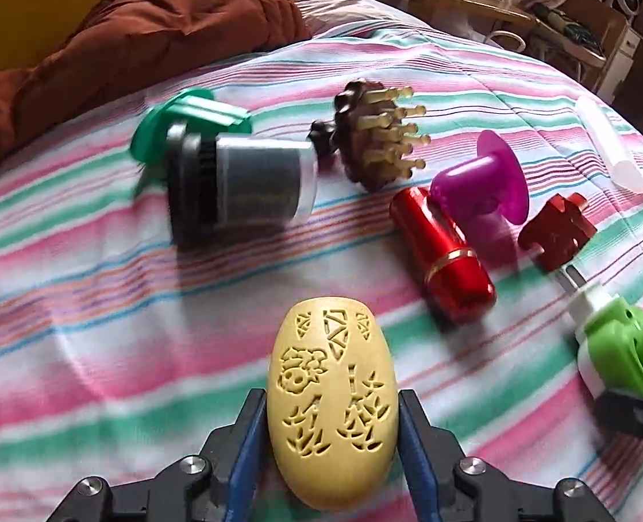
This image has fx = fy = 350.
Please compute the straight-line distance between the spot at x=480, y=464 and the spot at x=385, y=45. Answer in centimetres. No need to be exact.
Looks like 41 cm.
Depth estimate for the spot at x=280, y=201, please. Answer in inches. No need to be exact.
6 in or so.
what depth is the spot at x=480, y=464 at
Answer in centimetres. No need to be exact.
The camera is 7 cm from the spot at x=480, y=464.
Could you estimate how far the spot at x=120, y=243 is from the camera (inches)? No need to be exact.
6 in or so.
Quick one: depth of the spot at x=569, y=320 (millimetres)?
152 mm from the camera.
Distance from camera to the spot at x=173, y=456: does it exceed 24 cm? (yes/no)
no
